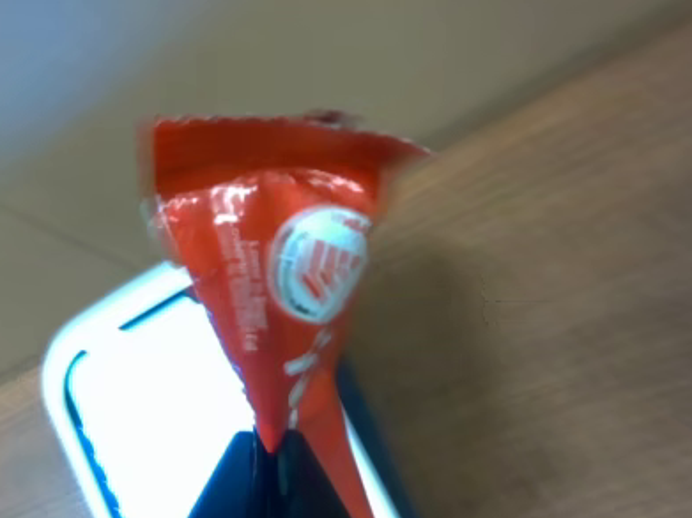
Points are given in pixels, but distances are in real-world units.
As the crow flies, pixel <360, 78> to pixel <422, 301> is 0.09m.
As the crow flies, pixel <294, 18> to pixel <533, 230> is 0.13m.
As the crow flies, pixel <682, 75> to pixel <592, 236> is 0.07m.
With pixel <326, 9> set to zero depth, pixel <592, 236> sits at 0.06m.
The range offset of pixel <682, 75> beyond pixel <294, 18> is 0.07m.
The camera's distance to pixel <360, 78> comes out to 0.21m.
